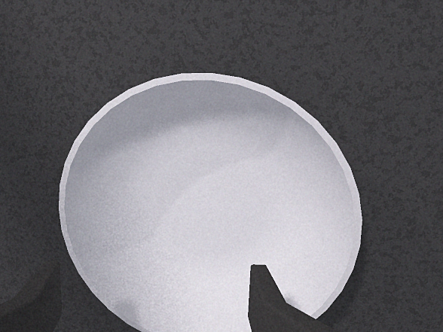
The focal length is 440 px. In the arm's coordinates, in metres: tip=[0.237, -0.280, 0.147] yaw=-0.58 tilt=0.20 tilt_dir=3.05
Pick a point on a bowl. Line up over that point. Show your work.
Bowl: at (207, 204)
Spot straight below the gripper: (186, 216)
Gap right in the picture ≈ 0.011 m
Gap up in the picture ≈ 0.009 m
Picture right, in the arm's axes = (cos(yaw), sin(yaw)) = (cos(-0.58), sin(-0.58)) = (0.836, -0.548)
Picture up, in the arm's axes = (-sin(yaw), cos(yaw)) = (0.548, 0.836)
Move = gap right * picture right + gap up * picture up = 0.011 * (0.836, -0.548) + 0.009 * (0.548, 0.836) = (0.014, 0.001) m
Goal = tip + move = (0.237, -0.280) + (0.014, 0.001) = (0.251, -0.279) m
Length of the move = sqrt(0.014^2 + 0.001^2) = 0.014 m
Lined up to begin with (within 0.02 m)? 0.014 < 0.02, so yes
